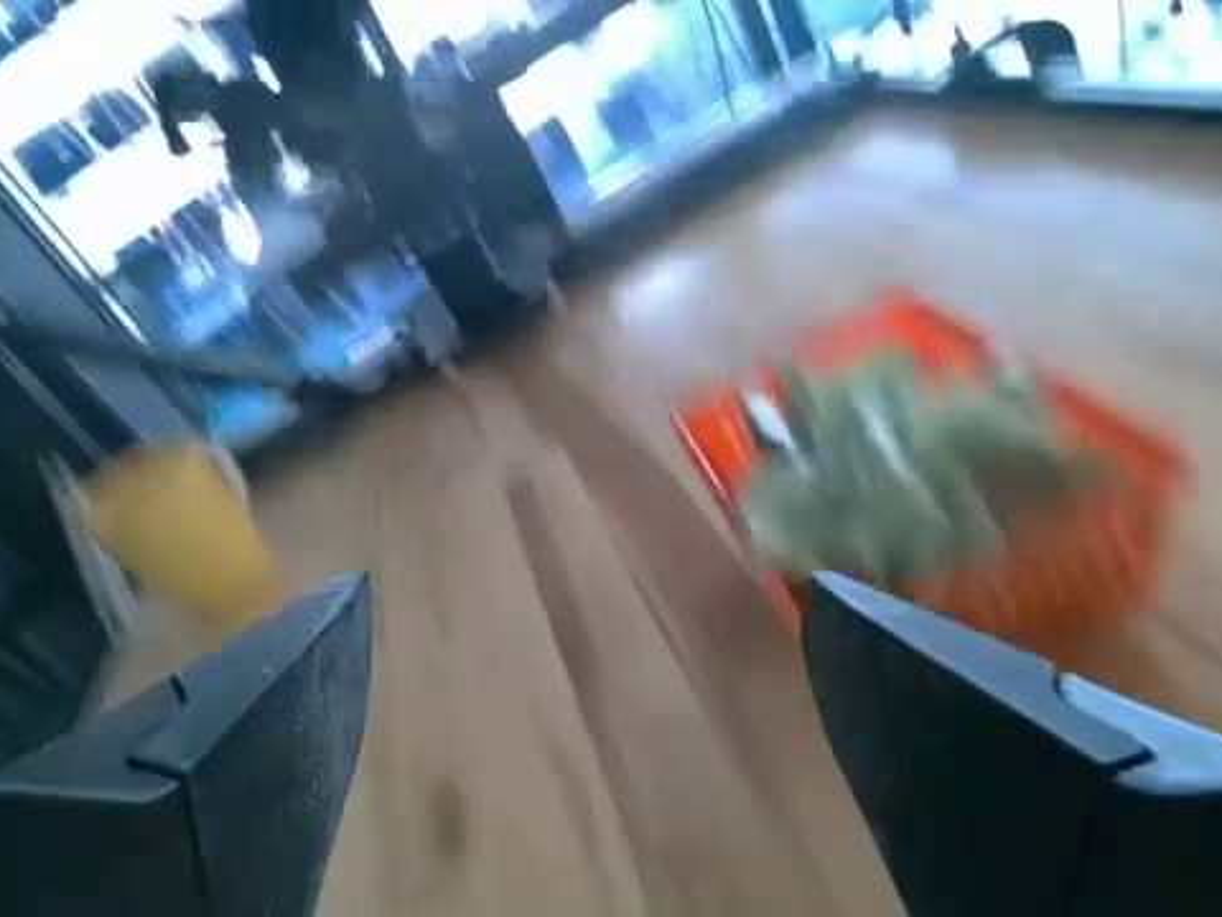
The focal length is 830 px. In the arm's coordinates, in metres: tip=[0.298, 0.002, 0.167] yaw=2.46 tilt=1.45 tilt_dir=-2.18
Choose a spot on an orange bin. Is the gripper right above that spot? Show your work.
Orange bin: at (1070, 582)
Spot straight below the gripper: below the image
Gap right in the image: about 0.086 m
Gap up in the image: about 0.098 m
Image right, in the arm's axes = (cos(yaw), sin(yaw)) = (cos(2.46), sin(2.46)) = (-0.777, 0.630)
Image up, in the arm's axes = (-sin(yaw), cos(yaw)) = (-0.630, -0.777)
Move = gap right * image right + gap up * image up = 0.086 * (-0.777, 0.630) + 0.098 * (-0.630, -0.777) = (-0.129, -0.022) m
Goal = tip + move = (0.298, 0.002) + (-0.129, -0.022) = (0.169, -0.020) m
Distance to move = sqrt((-0.129)^2 + (-0.022)^2) = 0.131 m
Lined up (within 0.02 m)? 0.131 >= 0.02, so no
